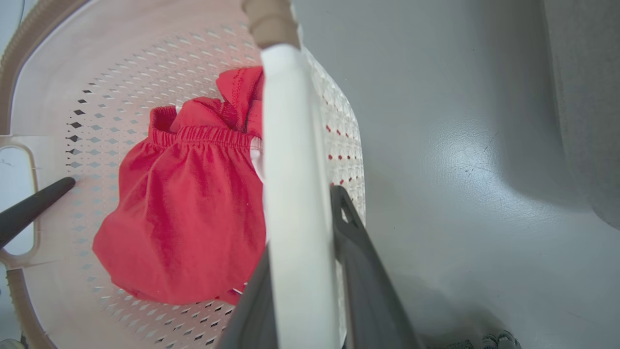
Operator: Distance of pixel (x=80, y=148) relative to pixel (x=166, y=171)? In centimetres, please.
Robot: Around 8.7 cm.
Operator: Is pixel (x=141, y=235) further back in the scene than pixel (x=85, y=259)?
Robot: no
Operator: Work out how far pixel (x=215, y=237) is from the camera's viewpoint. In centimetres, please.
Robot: I'd estimate 14.4 cm.
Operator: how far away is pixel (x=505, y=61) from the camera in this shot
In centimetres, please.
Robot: It's about 18.9 cm away.
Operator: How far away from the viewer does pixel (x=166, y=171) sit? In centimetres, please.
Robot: 15.1 cm from the camera.
